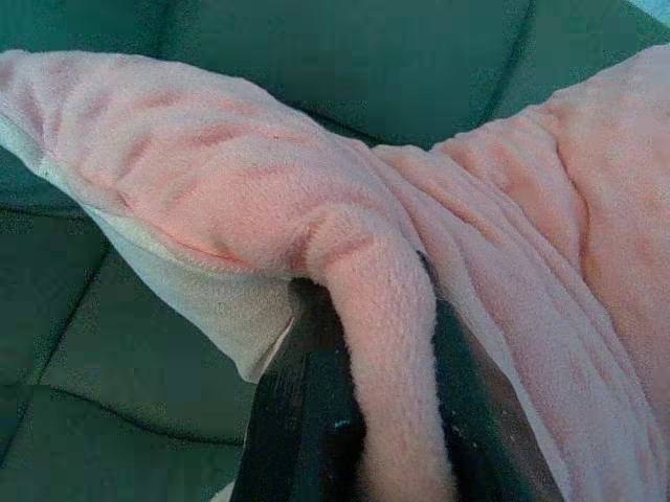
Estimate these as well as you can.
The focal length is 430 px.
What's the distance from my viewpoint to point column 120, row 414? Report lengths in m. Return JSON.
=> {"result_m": 0.394}
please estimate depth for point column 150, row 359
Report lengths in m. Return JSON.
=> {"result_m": 0.428}
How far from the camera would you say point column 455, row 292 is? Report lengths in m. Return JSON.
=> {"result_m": 0.096}
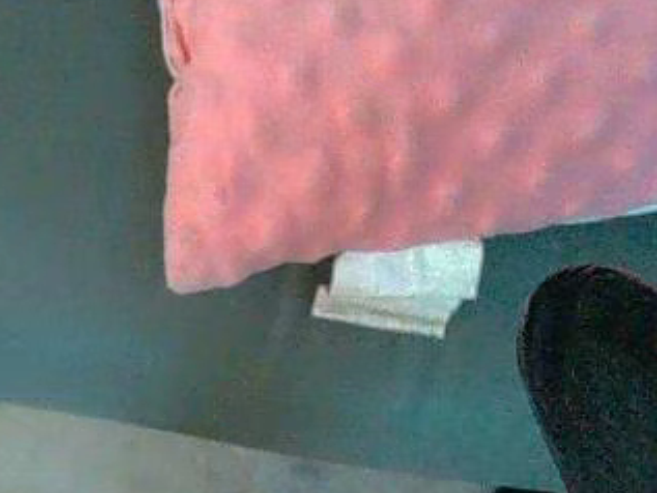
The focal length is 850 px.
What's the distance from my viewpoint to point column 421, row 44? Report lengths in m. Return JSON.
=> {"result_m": 0.233}
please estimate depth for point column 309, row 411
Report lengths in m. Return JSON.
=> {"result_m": 0.304}
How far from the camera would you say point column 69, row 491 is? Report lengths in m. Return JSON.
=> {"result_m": 0.642}
